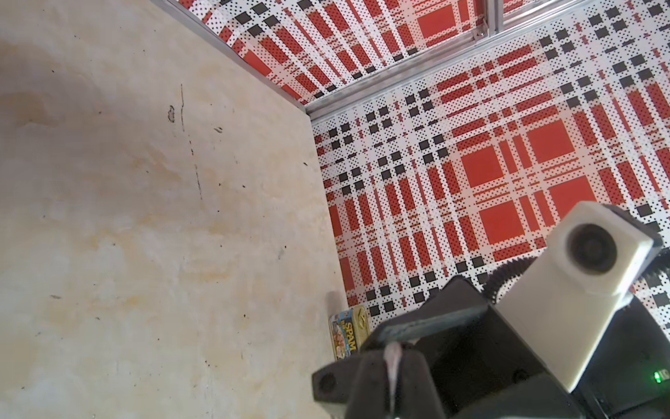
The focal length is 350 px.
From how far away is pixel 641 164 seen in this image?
56.4 centimetres

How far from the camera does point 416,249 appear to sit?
74.1cm

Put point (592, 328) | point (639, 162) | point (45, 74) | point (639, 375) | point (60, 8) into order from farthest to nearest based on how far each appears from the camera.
1. point (639, 162)
2. point (60, 8)
3. point (45, 74)
4. point (639, 375)
5. point (592, 328)

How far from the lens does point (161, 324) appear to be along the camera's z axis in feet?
1.218

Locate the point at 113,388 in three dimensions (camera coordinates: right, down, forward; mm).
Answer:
(-167, 127, 323)

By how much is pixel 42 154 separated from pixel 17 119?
0.028m

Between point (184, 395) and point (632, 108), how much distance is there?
0.802m

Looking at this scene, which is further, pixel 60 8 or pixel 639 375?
pixel 60 8

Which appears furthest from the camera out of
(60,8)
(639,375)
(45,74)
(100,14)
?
(100,14)

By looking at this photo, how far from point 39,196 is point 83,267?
59 mm

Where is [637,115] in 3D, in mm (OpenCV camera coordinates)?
(572, -165, 572)

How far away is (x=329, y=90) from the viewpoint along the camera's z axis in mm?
818

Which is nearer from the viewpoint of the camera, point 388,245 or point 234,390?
point 234,390

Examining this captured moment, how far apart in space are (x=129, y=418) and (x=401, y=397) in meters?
0.321

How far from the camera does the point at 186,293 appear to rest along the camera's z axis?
40.3cm

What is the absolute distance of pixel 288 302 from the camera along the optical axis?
1.808ft

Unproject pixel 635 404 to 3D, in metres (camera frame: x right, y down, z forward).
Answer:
(0.179, 0.108, 0.194)

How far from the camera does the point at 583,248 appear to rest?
149 mm

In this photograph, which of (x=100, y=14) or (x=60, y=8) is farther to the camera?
(x=100, y=14)

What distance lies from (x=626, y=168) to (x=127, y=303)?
2.506 feet

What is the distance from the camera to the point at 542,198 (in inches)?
25.05

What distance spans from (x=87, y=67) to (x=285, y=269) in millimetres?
331

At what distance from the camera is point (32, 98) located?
324mm
